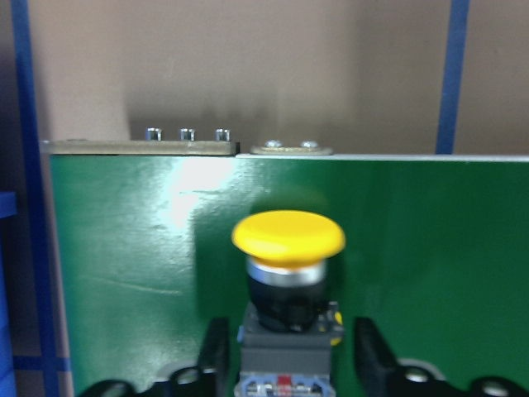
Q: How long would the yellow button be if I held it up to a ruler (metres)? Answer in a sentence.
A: The estimated length of the yellow button is 0.045 m.
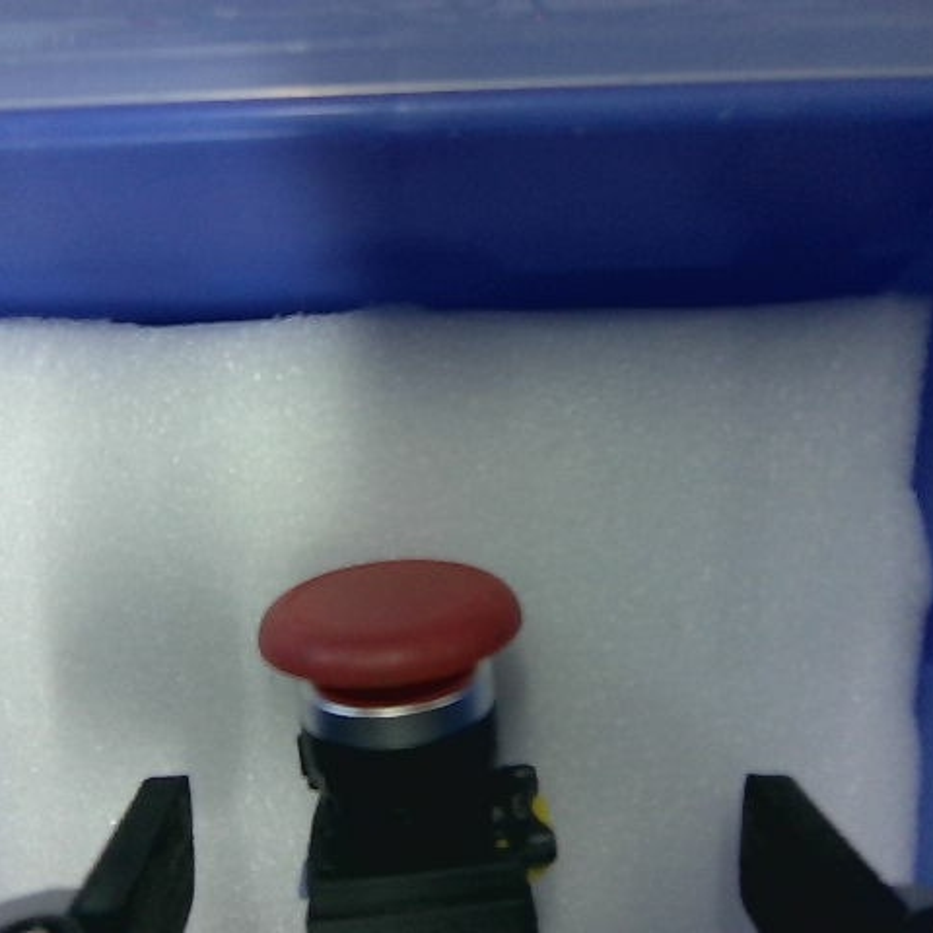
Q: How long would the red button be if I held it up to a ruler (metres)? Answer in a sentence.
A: The estimated length of the red button is 0.038 m.
